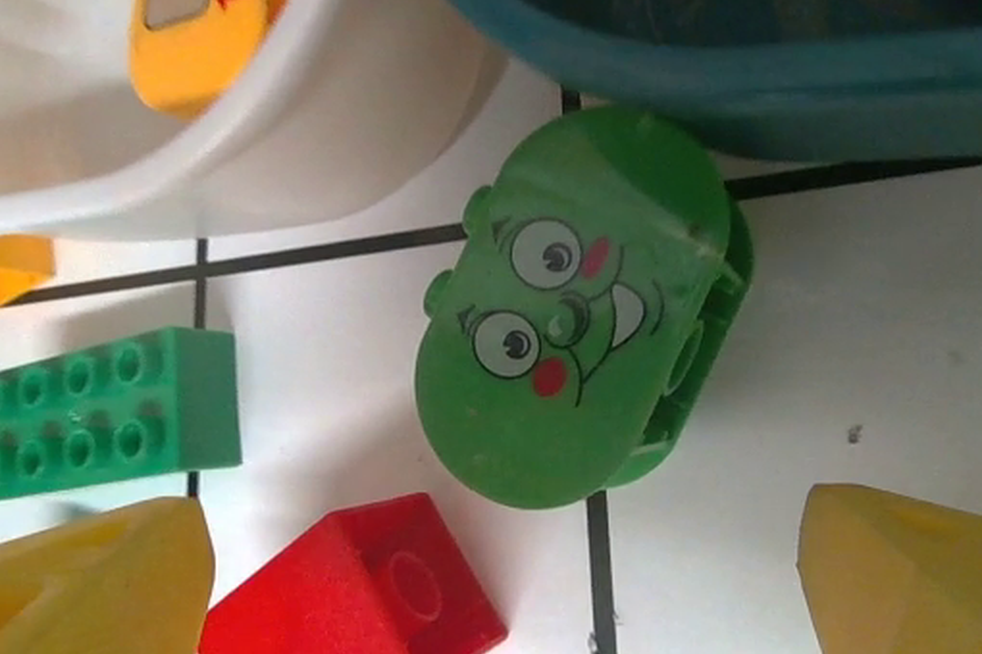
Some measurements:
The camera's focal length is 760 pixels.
1. would 4 centimeters of forward travel leave the gripper short of the flat green brick at 104,410
A) No
B) Yes
B) Yes
2. left or right of the gripper, the green face brick at 572,304?
A) left
B) right
B) right
3. What is the full left/right, up/down, forward/back move of the jaws toward the red brick at 351,603?
A) 2.3 centimeters left, 3.1 centimeters up, 1.5 centimeters forward
B) 2.3 centimeters left, 3.1 centimeters down, 1.5 centimeters forward
C) 2.3 centimeters right, 3.1 centimeters up, 1.5 centimeters forward
D) 2.3 centimeters right, 3.1 centimeters down, 1.5 centimeters forward
B) 2.3 centimeters left, 3.1 centimeters down, 1.5 centimeters forward
4. Lateral offset direction of the flat green brick at 104,410 relative to the TCP: left or right?
A) left
B) right
A) left
5. What's the camera's distance to the green face brick at 572,304?
A) 7.4 centimeters
B) 11.3 centimeters
B) 11.3 centimeters
